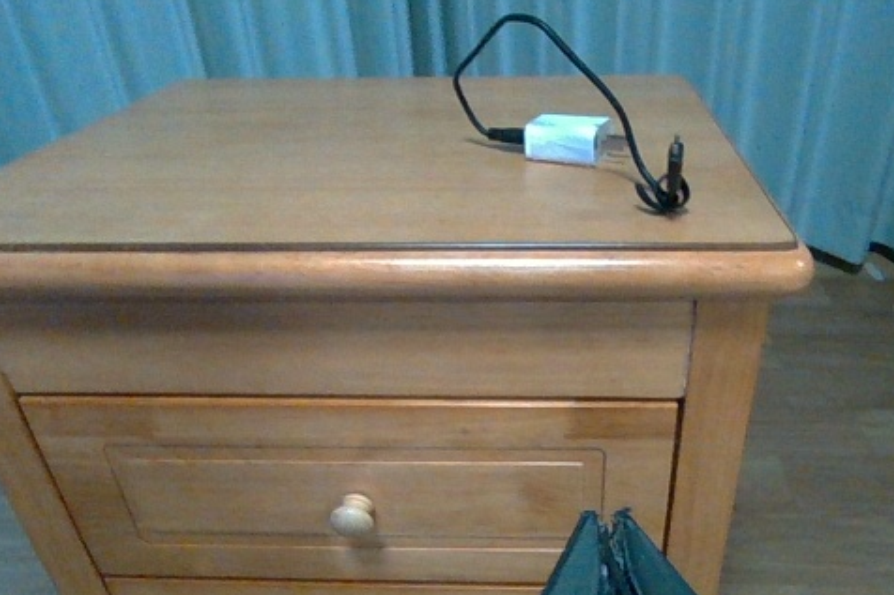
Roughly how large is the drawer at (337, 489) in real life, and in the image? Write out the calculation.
Physical span ≈ 36.7 cm
Edge pixels: (58, 487), (666, 493)
Span in the image = √((666 − 58)² + (493 − 487)²) = 608 px
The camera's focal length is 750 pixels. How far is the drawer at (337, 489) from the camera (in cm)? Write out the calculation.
Distance from the camera = focal length × physical span / span in the image = 750 × 36.7 / 608 = 45.3 cm
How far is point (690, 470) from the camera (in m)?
0.427
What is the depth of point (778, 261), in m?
0.348
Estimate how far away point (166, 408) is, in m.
0.416
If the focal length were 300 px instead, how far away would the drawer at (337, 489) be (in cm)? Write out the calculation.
Distance from the camera = focal length × physical span / span in the image = 300 × 36.7 / 608 = 18.1 cm
